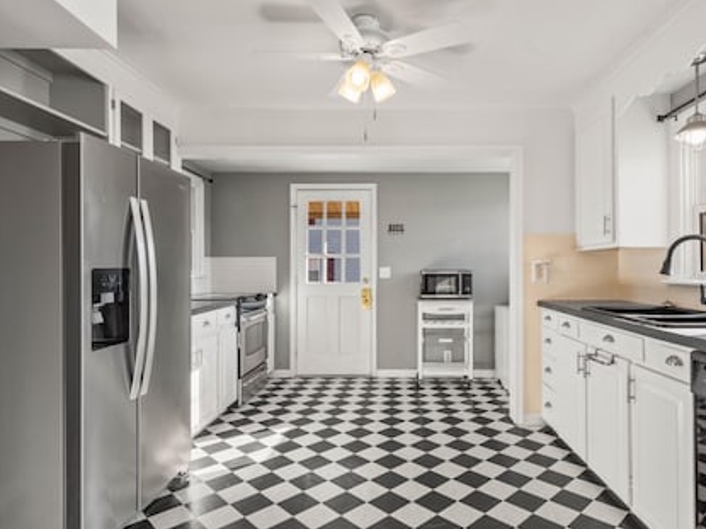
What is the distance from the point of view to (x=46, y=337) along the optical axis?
1853 mm

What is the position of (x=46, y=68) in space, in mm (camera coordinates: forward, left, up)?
(2521, 1512, 987)

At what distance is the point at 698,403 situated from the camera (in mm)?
1508

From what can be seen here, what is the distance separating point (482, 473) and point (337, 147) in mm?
2372

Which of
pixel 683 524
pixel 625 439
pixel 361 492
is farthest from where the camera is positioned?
pixel 361 492

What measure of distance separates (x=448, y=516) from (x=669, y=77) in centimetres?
258

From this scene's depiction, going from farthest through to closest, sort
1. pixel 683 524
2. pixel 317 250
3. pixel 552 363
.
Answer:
pixel 317 250 > pixel 552 363 > pixel 683 524

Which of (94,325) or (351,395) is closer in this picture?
(94,325)

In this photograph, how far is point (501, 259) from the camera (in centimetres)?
486

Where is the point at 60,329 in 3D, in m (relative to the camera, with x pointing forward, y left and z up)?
(1.85, 1.05, -0.23)

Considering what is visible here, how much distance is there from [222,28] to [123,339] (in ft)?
5.08

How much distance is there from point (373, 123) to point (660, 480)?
9.09ft

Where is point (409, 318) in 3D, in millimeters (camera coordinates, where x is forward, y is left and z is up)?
(4951, -623, -571)

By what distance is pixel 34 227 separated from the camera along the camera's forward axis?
185 cm

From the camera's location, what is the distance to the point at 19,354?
186 centimetres

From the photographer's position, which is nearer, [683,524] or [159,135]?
[683,524]

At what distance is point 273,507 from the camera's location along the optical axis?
236cm

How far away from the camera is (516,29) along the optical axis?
2.24 meters

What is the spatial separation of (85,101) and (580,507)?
10.8ft

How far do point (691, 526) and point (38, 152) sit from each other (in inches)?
107

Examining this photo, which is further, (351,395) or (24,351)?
(351,395)

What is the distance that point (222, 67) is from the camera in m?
2.87

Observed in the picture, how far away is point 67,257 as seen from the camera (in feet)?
6.07
